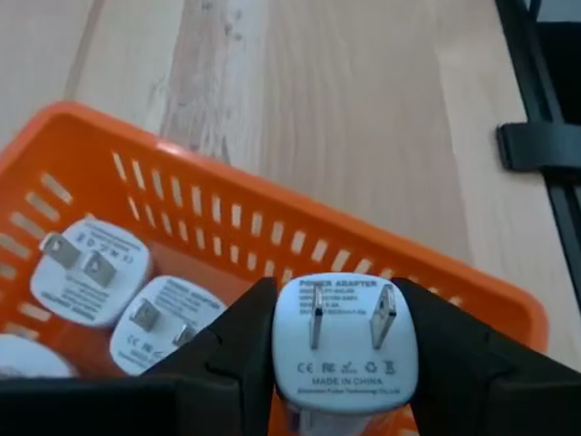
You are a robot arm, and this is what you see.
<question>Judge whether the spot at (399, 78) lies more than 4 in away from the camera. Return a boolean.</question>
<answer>true</answer>
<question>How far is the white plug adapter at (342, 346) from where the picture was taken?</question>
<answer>8.0 cm</answer>
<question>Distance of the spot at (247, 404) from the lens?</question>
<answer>6.7 cm</answer>
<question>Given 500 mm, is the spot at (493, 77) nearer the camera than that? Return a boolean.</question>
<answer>true</answer>
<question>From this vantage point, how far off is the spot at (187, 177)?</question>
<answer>12.6 cm</answer>
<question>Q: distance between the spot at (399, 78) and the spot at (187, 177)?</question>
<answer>13.8 cm</answer>
